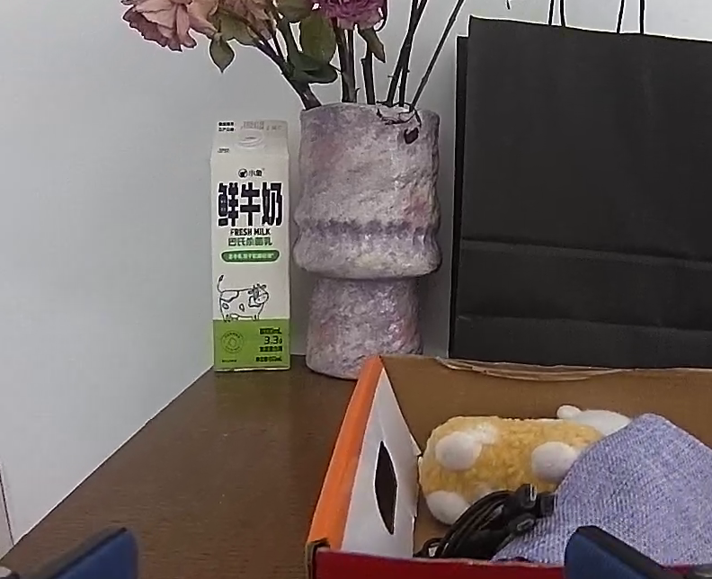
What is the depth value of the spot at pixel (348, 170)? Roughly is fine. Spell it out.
Fifty-six centimetres

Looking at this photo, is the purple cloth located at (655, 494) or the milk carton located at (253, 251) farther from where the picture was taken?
The milk carton

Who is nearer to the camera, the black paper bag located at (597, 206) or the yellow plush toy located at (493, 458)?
The yellow plush toy

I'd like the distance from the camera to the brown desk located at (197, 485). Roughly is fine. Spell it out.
Thirty-eight centimetres

